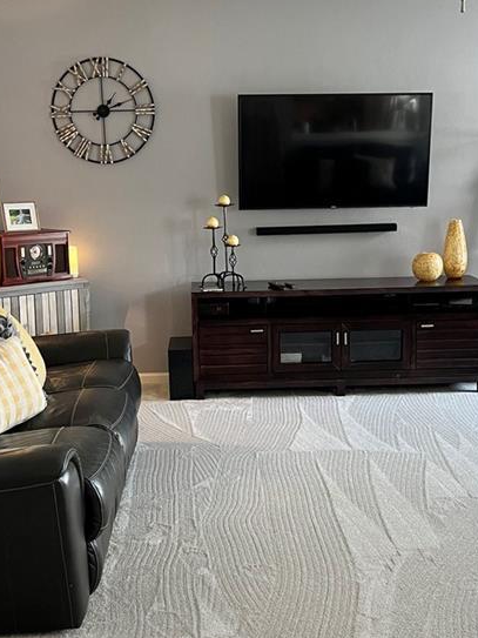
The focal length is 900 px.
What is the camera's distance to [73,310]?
5370 millimetres

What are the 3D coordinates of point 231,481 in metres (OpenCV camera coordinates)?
(-0.03, 0.71, 3.89)

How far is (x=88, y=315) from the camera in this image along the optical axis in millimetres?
5466

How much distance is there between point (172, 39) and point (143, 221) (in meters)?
1.11

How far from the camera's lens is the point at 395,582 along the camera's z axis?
2908mm

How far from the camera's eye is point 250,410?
5.04 m

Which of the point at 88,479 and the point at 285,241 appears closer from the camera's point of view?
the point at 88,479

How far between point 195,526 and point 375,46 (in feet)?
11.2

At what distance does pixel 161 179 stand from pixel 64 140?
2.07 ft

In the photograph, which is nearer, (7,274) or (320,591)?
(320,591)

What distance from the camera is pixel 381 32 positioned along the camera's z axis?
553 centimetres

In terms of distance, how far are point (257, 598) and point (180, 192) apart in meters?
3.29

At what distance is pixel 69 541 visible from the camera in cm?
253

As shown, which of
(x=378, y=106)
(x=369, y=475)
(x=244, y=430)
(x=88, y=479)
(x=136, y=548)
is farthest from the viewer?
(x=378, y=106)

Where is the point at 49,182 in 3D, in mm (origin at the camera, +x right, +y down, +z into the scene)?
(-1164, -838, 5569)

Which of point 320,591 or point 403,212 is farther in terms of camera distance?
point 403,212

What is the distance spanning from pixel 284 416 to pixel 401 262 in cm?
146

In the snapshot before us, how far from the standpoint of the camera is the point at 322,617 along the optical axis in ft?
8.84

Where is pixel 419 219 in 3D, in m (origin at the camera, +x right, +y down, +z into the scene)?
(1.15, -0.63, 5.71)

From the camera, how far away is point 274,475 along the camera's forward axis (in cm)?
395

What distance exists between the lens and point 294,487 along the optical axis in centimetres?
379

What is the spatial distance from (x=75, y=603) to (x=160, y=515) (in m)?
0.94

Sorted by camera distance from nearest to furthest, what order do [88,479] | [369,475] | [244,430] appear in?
1. [88,479]
2. [369,475]
3. [244,430]
